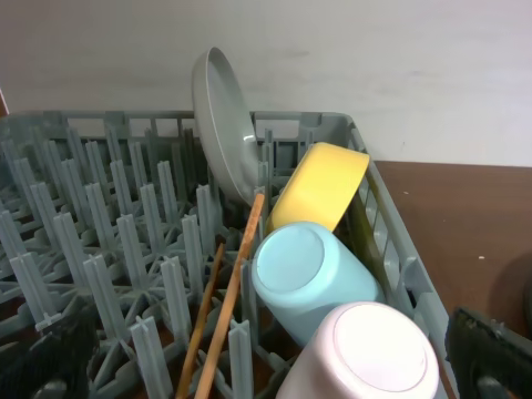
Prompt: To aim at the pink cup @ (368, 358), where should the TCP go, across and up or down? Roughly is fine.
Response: Right: 0.04 metres, down: 0.06 metres.

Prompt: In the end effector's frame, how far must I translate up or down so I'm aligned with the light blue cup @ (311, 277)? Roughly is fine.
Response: Down: 0.06 metres.

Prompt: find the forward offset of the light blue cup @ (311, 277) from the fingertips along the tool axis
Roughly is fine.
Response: Approx. 0.09 metres.

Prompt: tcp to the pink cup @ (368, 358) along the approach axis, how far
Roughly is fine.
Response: Approx. 0.04 metres.

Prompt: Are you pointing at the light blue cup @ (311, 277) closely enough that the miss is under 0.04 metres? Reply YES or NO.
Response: NO.

